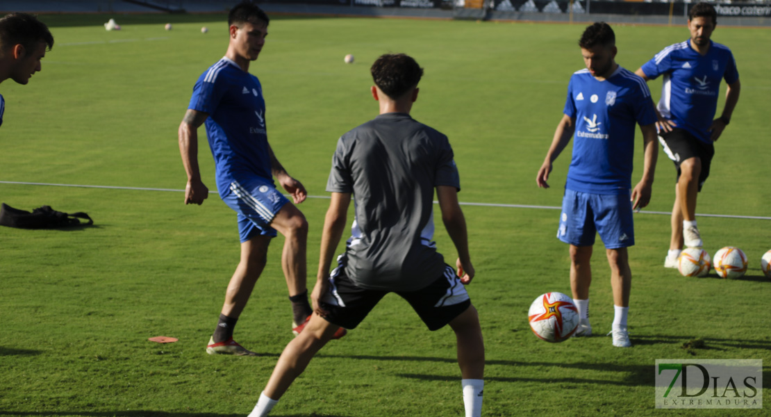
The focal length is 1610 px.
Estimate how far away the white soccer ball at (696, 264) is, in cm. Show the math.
Edge pixels: (677, 262), (711, 262)
Actual size ≈ 32.7 cm
Size in the image = 711 − 677 = 34 px
Distance = focal length × actual size ÷ size in the image = 1610 × 32.7 ÷ 34 = 1548.4 cm
